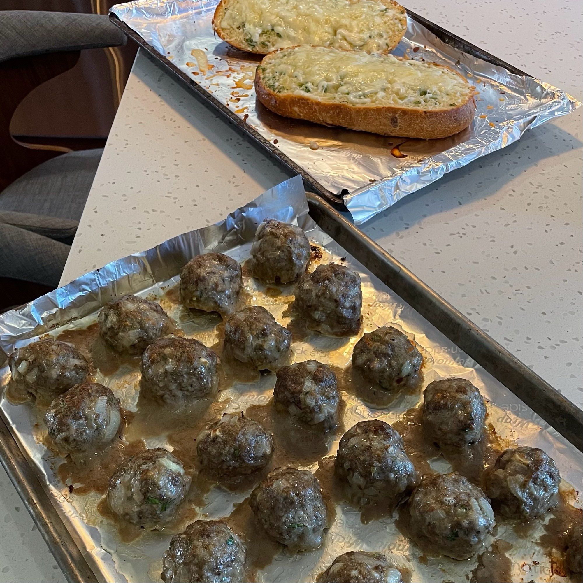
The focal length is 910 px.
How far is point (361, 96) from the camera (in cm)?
73.3
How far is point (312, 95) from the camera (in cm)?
73.9
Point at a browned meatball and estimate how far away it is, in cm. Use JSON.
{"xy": [291, 507], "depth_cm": 52.3}
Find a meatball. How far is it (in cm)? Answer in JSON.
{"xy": [449, 514], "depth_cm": 52.4}
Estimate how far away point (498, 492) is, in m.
0.542
